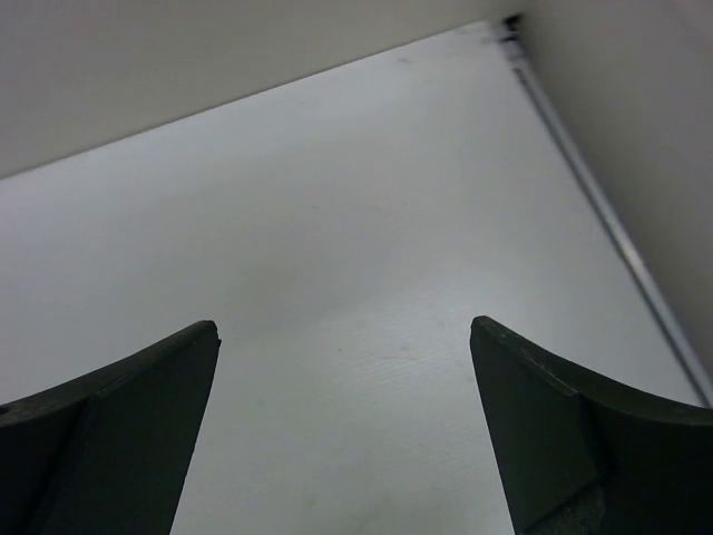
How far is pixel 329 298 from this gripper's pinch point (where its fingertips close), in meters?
0.289

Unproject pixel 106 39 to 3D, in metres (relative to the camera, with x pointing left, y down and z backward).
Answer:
(0.231, -0.212, -0.399)

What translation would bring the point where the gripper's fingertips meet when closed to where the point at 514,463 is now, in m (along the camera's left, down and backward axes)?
(-0.044, 0.029, 0.040)

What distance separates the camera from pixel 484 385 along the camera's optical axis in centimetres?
13.3

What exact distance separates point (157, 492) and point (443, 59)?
20.84 inches

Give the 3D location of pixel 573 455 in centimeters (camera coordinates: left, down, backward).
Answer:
(-3.9, 3.3, -7.9)

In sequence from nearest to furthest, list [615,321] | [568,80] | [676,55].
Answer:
[676,55] → [615,321] → [568,80]

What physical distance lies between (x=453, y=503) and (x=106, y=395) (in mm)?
360

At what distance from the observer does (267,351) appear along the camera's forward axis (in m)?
0.425

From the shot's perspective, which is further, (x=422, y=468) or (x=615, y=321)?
(x=615, y=321)

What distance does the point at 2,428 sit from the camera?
2.48 inches

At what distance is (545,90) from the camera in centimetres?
53.7

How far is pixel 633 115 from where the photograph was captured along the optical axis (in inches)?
16.53

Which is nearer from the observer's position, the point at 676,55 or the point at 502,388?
the point at 502,388

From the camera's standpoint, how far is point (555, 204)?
17.66 inches

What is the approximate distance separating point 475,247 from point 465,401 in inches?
5.87

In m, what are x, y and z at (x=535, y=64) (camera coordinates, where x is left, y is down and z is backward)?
(-0.218, -0.255, -0.538)

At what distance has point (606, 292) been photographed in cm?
41.6

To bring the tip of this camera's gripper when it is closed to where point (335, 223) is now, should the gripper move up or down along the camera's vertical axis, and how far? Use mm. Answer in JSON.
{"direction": "up", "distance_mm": 68}

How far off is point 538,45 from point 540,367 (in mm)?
550

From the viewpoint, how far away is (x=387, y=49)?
51.9 centimetres

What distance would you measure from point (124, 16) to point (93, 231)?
22.4 centimetres

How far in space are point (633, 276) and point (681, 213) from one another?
0.070 meters

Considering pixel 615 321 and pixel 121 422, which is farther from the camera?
pixel 615 321

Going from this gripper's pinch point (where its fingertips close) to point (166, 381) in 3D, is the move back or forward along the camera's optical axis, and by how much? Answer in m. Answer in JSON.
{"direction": "back", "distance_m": 0.039}

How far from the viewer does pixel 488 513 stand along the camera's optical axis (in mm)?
367

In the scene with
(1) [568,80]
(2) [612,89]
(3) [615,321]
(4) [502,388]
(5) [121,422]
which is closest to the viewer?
(5) [121,422]
